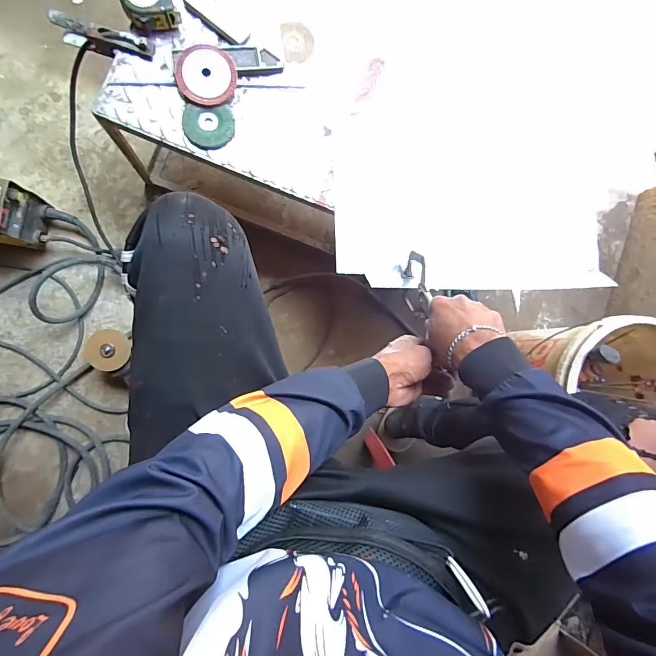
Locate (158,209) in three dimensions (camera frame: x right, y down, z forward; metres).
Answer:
(-0.153, -0.107, 0.326)

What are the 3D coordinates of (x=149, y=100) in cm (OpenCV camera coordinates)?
(-29.5, -37.7, 58.7)

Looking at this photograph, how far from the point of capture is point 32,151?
81.8cm

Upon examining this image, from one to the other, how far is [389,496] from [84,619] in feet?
0.970

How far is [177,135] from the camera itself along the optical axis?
594 mm

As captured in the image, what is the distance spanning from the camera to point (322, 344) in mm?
930

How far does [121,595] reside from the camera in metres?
0.186

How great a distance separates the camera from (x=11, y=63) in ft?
2.653

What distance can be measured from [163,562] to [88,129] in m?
0.999

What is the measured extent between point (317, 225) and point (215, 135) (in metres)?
0.382

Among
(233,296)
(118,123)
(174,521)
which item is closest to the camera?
(174,521)

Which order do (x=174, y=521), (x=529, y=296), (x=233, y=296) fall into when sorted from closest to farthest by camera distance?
(x=174, y=521) → (x=233, y=296) → (x=529, y=296)

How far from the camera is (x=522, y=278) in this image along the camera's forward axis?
1.027m

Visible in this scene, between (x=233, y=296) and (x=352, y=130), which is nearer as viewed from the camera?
(x=233, y=296)

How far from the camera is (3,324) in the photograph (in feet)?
2.635

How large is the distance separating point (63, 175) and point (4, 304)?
0.322m

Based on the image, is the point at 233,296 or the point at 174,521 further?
the point at 233,296

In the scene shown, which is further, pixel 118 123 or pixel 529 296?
pixel 529 296

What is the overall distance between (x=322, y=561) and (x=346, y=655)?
50 millimetres

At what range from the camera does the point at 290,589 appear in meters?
0.229

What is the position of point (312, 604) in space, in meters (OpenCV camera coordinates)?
(-0.010, 0.170, 0.243)

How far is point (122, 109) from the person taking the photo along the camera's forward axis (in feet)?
1.900

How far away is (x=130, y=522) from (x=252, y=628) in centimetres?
9.8
